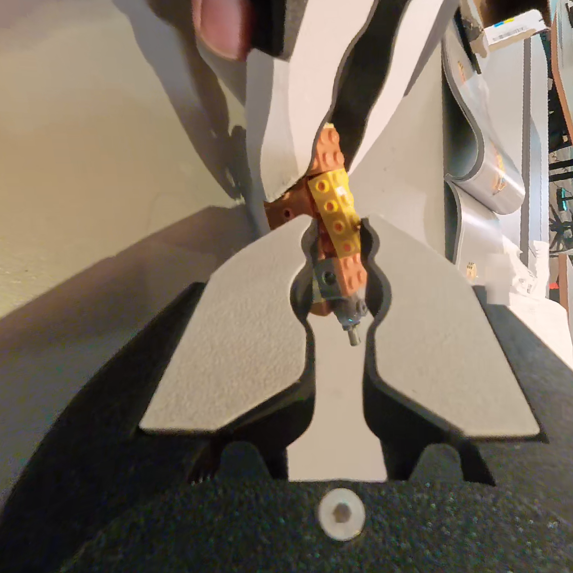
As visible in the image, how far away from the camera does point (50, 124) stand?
120 millimetres

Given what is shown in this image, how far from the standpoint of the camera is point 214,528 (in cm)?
5.3

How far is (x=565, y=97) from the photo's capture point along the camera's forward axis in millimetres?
1940

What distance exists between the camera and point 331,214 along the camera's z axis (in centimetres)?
14.0

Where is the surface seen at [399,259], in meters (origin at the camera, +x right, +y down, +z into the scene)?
(0.031, -0.008, 0.101)

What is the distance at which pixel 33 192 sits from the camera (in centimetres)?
11.8

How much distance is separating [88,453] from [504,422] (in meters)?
0.07

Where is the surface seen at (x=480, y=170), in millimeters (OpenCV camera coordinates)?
(164, -99, 296)

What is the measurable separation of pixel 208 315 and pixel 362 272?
7.8 cm

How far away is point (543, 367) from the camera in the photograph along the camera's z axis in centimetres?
7.0

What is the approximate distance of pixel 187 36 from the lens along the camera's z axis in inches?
5.87

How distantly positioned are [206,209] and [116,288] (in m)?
0.04

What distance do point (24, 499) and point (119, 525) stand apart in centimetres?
1.8

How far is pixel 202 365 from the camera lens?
7.9 cm

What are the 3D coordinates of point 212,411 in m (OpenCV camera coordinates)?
(-0.012, 0.021, 0.071)

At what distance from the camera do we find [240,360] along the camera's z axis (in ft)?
0.26
